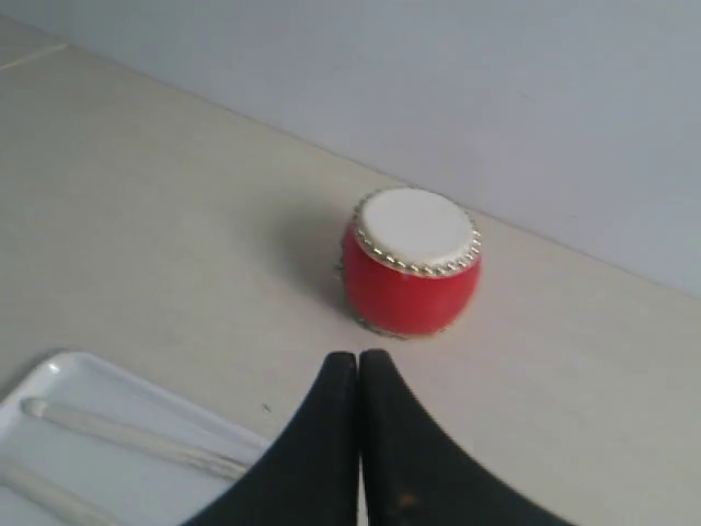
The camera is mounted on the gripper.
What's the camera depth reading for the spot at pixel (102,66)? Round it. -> 34 in
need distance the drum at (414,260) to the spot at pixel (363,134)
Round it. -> 12 in
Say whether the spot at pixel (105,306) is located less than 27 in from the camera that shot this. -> yes
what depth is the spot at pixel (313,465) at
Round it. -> 3 in
